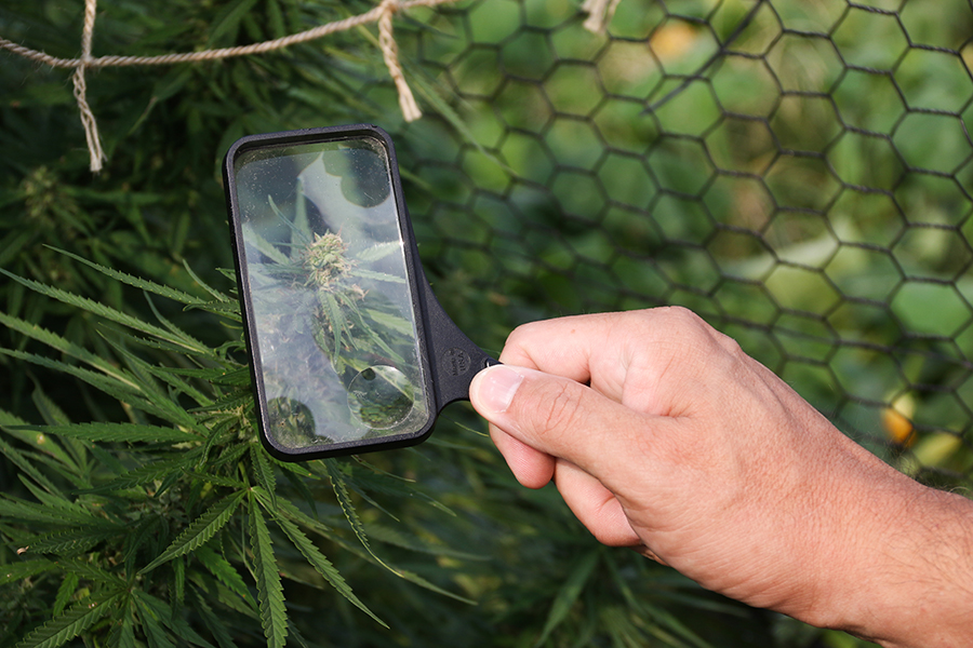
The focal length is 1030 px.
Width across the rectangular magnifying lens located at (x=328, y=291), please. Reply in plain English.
Side to side, the width of the rectangular magnifying lens located at (x=328, y=291) is about 6 cm.

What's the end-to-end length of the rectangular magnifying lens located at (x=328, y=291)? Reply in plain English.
Based on the photo, the length of the rectangular magnifying lens located at (x=328, y=291) is estimated at 11 cm.

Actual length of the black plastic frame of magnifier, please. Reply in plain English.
Taking its longest dimension, the black plastic frame of magnifier measures about 12 cm.

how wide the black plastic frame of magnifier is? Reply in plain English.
Width-wise, the black plastic frame of magnifier comes in at 7 cm.

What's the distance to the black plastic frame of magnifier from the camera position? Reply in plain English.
Relative to the camera, the black plastic frame of magnifier sits at a depth of 37 cm.

